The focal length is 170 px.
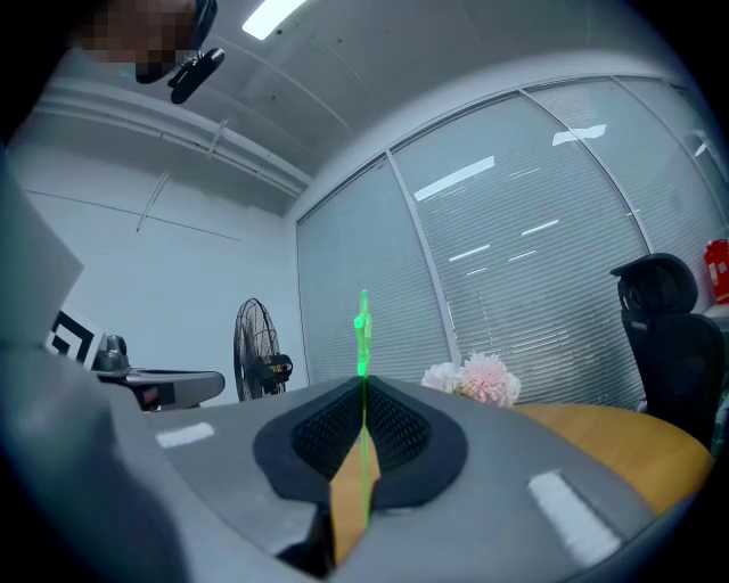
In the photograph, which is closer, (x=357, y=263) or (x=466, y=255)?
(x=466, y=255)

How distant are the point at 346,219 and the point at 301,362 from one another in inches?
47.32

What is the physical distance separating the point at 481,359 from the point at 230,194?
2324 millimetres

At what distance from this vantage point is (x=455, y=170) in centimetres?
79.7

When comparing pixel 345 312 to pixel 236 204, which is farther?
pixel 236 204

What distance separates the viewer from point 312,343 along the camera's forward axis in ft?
4.250

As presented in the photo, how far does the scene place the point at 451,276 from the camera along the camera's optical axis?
30.14 inches

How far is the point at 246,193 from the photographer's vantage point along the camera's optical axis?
1.616 meters

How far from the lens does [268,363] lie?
809 millimetres

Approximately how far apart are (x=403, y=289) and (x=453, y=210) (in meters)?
0.500

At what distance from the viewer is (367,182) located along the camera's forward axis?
1.190m

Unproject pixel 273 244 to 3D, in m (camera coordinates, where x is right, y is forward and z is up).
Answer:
(-0.976, 1.719, 0.505)

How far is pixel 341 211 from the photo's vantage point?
1314mm

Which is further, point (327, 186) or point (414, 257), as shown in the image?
point (327, 186)

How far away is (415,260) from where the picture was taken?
892 millimetres

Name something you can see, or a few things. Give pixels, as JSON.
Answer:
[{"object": "thin green star stick", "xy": [361, 330]}]

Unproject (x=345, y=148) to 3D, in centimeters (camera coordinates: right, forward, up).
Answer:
(-17.8, 141.0, 139.7)

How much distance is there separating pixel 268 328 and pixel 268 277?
3.627 feet
